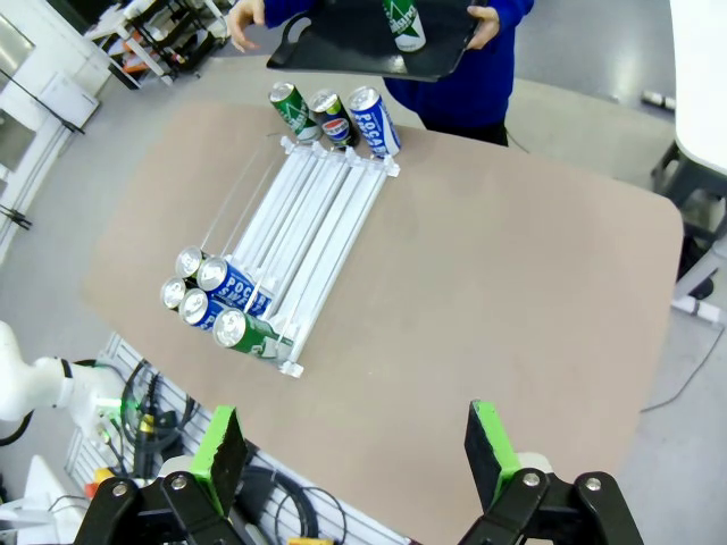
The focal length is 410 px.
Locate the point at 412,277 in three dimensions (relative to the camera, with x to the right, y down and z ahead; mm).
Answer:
(71, -8, 603)

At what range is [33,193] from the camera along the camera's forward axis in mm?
3043

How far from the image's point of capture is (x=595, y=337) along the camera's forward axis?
48.8cm

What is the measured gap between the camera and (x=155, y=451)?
2.570ft

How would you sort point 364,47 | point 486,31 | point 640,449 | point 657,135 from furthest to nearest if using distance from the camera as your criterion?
point 657,135, point 640,449, point 364,47, point 486,31

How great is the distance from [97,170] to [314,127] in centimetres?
284.5

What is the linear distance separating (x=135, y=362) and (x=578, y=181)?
1042 mm

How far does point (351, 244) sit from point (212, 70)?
2594 millimetres

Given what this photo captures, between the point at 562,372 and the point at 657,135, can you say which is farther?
the point at 657,135

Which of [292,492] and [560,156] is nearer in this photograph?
[292,492]

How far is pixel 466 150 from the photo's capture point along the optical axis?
64.4 centimetres

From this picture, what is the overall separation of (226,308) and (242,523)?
16.67 inches

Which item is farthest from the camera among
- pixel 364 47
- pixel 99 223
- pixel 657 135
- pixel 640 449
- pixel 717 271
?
pixel 99 223

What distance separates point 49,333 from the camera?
225.4cm

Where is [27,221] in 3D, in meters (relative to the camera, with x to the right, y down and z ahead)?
(-3.124, -0.569, 2.895)

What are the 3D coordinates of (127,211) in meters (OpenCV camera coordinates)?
(-0.594, -0.180, 0.911)

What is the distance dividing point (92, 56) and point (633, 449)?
4917 mm

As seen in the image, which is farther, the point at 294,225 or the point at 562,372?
the point at 294,225

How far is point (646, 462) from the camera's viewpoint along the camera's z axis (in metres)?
1.096

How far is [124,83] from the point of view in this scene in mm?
2799

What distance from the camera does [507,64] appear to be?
0.786 m

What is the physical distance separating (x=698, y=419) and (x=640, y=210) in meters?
1.125

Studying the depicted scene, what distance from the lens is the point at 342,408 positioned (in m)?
0.572
